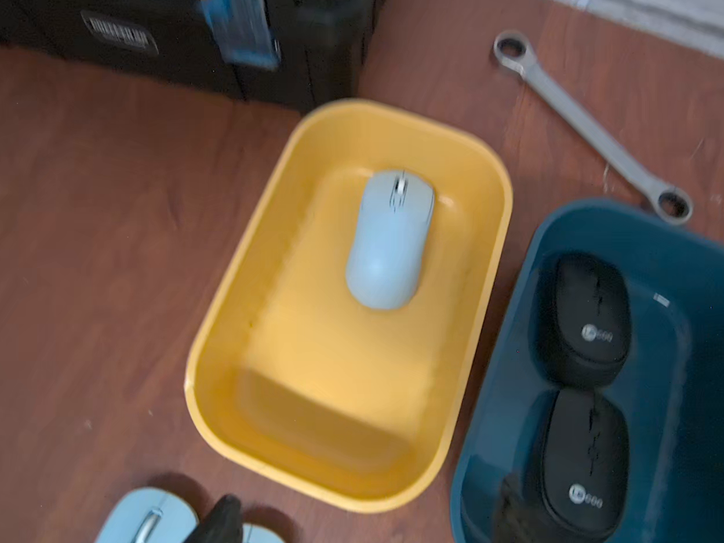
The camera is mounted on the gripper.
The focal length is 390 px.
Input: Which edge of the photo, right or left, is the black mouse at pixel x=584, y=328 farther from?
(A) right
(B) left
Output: B
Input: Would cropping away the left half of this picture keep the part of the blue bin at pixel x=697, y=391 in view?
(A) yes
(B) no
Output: A
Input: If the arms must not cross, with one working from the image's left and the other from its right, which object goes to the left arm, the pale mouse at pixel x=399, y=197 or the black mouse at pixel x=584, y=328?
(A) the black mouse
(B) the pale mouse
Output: B
